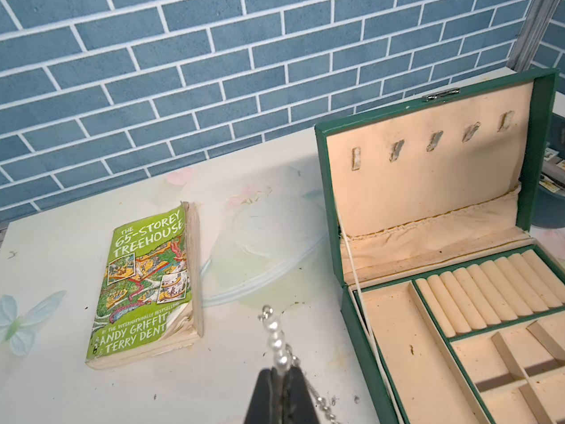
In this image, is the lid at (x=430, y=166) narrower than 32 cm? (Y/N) Y
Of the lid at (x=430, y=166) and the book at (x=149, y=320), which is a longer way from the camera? the book
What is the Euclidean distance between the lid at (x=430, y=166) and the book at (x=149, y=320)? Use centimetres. 36 cm
